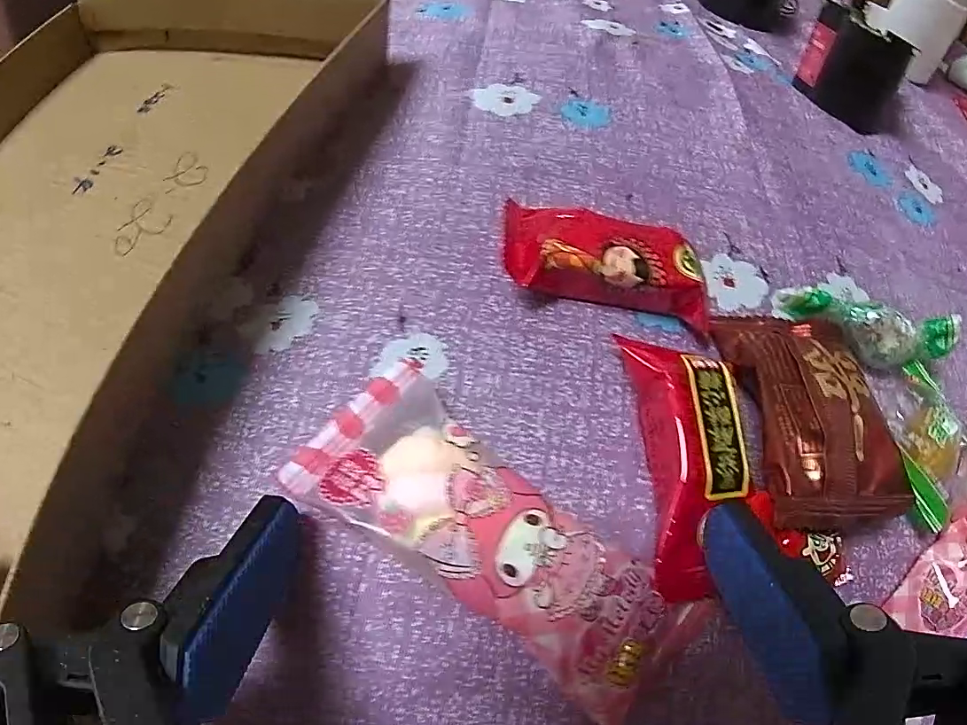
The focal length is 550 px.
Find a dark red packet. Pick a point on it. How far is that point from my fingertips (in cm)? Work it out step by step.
Where the fingertips would meet: pixel (501, 491), depth ≈ 13.1 cm
Dark red packet: pixel (587, 255), depth ≈ 14.3 cm
Forward = object depth - fingertip depth = 14.3 - 13.1 = 1.2 cm
Right of the fingertips ≈ 2.3 cm
Down from the fingertips ≈ -6.0 cm
Total distance = sqrt(forward^2 + right^2 + down^2) = sqrt(1.2^2 + 2.3^2 + (-6.0)^2) = 6.5 cm
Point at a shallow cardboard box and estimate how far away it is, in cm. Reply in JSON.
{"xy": [123, 163], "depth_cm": 16.5}
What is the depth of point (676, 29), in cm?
25.8
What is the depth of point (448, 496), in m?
0.11
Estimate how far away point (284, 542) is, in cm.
10.1
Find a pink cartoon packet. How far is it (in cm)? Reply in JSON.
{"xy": [389, 467], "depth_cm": 11.2}
